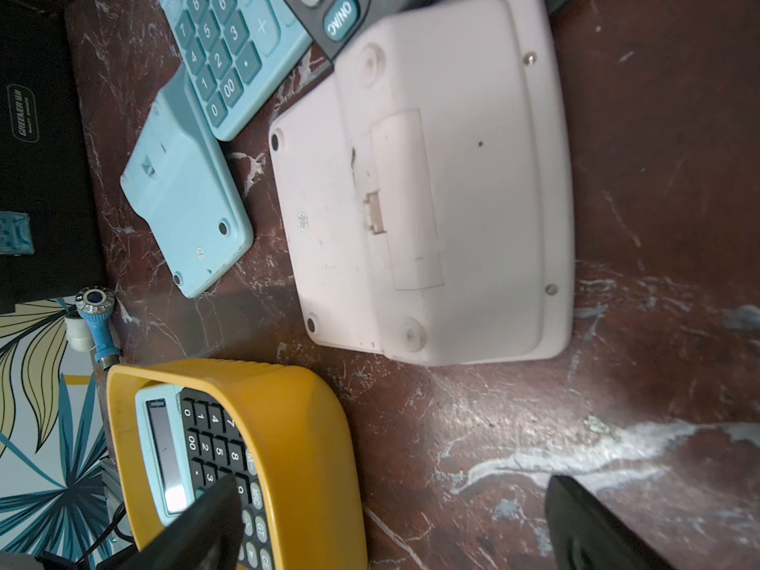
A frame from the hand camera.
Is the pink calculator @ <430, 184> leftward or rightward of the gripper?
Answer: right
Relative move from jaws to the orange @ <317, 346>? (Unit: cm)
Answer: The camera can't see the orange from here.
